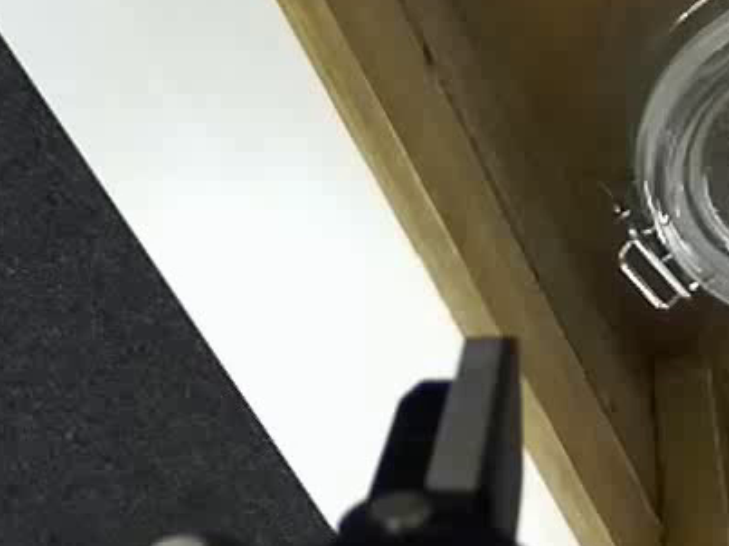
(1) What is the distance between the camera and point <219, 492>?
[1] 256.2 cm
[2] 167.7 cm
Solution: 2
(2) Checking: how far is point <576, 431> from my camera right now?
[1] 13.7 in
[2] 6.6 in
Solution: 1
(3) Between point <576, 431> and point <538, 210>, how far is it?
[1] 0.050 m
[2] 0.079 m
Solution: 2
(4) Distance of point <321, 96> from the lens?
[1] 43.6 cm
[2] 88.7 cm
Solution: 1
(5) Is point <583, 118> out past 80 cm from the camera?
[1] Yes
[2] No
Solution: 2
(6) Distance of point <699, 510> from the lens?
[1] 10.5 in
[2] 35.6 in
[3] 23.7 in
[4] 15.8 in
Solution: 4
